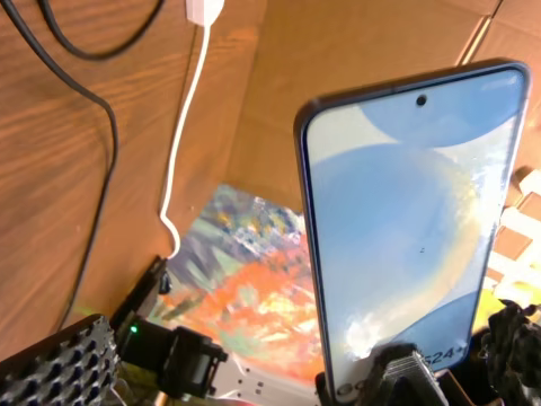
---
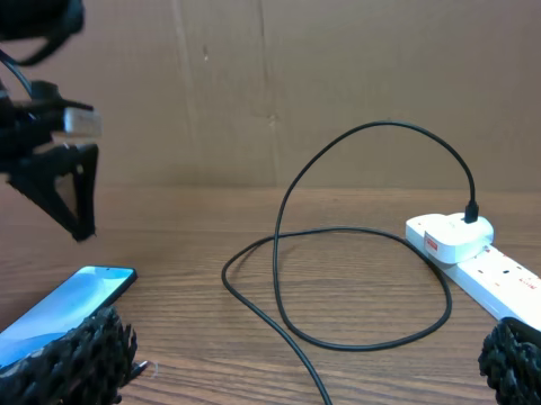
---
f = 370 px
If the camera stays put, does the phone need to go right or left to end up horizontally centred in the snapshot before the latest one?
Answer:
Left
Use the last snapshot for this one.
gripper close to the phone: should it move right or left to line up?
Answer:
Left
